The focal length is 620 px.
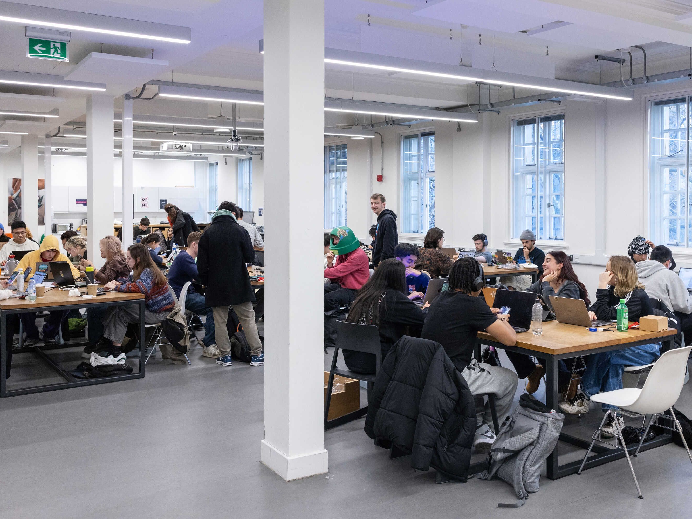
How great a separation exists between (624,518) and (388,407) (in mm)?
1246

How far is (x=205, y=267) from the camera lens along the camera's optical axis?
5902 millimetres

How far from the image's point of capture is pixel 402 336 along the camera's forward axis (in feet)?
12.0

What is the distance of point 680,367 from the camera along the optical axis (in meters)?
3.39

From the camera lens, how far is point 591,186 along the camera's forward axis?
31.3 feet

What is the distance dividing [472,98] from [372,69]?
3.63m

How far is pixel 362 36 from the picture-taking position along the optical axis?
6.68 m

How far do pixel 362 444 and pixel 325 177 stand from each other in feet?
41.4

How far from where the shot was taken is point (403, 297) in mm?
4036

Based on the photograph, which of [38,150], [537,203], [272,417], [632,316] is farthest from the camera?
[38,150]

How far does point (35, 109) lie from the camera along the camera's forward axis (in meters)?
9.05

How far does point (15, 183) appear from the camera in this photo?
50.2ft

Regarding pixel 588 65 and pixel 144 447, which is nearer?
pixel 144 447

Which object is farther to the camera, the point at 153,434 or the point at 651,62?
the point at 651,62

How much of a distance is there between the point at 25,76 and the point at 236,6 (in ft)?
10.9

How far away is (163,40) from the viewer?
5524 millimetres

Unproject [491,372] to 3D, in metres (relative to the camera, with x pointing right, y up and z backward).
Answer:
(0.87, -0.68, -3.76)

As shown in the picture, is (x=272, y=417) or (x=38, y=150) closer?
(x=272, y=417)

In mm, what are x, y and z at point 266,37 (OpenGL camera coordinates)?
(-452, 1268, -3551)

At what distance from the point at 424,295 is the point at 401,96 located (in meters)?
5.79

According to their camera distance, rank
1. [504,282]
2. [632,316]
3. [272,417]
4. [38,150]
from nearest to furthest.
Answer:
[272,417]
[632,316]
[504,282]
[38,150]

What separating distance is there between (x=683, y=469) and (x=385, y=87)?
7.98m

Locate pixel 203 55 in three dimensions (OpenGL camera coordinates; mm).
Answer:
(-1955, 2805, -8530)
